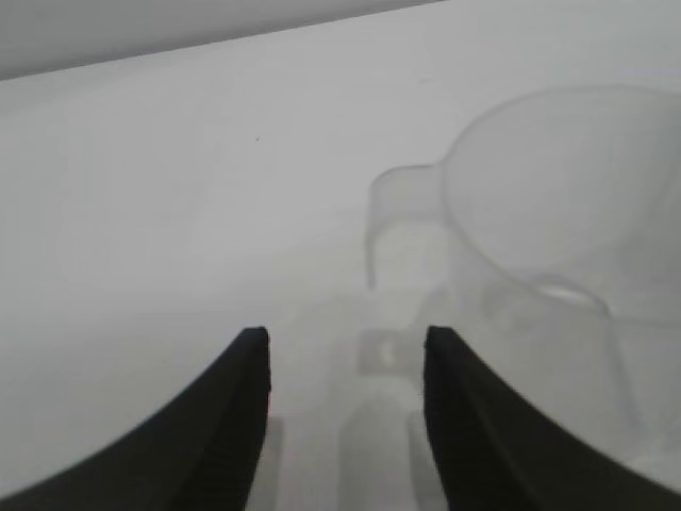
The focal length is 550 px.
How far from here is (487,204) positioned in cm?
22.4

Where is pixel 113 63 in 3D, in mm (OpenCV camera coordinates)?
(-147, -112, 347)

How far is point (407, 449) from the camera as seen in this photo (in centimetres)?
15.8

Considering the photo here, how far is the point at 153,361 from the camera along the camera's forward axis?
0.618ft

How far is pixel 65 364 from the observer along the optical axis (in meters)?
0.19

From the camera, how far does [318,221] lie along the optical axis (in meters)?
0.23

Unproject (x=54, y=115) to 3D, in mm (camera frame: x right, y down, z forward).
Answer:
(-164, -70, 310)

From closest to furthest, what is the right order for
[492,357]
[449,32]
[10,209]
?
[492,357], [10,209], [449,32]

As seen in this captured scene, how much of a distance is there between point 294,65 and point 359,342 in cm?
19.7

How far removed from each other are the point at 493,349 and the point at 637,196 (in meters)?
0.10

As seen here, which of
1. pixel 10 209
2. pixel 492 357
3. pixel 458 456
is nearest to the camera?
pixel 458 456

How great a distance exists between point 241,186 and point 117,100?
0.12 m

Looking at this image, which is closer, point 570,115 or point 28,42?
point 570,115

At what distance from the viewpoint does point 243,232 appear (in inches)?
8.99

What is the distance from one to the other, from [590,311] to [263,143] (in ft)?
0.55

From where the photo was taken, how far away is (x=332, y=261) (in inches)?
8.33

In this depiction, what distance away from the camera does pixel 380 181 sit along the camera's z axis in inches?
9.49

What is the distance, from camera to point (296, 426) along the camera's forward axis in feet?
0.55

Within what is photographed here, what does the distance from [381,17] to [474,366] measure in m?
0.30

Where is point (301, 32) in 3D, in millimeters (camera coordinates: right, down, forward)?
(-29, -133, 352)

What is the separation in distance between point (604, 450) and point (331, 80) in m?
0.23

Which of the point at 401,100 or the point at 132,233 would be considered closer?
the point at 132,233
